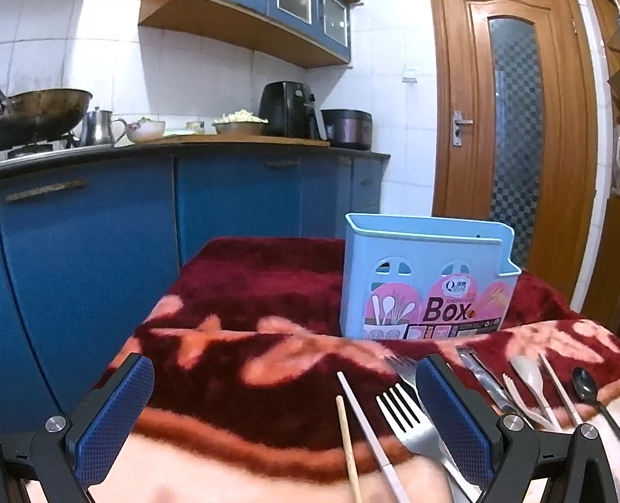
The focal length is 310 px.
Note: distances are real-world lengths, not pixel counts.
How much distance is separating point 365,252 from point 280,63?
161.9cm

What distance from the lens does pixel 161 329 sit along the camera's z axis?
274 millimetres

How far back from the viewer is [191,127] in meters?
1.095

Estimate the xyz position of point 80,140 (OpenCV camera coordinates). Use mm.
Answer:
(-699, -357, 727)

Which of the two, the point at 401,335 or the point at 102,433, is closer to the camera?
the point at 102,433

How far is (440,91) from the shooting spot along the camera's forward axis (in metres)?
1.333

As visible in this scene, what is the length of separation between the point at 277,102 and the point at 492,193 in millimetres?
1095

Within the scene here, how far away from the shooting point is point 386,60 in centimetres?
142.9

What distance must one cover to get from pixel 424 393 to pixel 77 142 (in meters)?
1.055

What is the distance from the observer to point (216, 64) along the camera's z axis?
1162 millimetres

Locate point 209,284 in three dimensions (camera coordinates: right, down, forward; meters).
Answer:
(-0.125, 0.041, 0.374)

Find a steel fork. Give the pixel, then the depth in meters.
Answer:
[411,425], 0.175 meters

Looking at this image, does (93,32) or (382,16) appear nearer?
(93,32)

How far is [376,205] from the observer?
5.306 feet

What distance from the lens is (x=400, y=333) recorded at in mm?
283

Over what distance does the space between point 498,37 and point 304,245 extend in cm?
153.9

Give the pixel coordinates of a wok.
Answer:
(32, 115)

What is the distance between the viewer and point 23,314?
1.192 ft

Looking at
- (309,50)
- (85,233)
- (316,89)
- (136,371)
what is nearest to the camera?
(136,371)
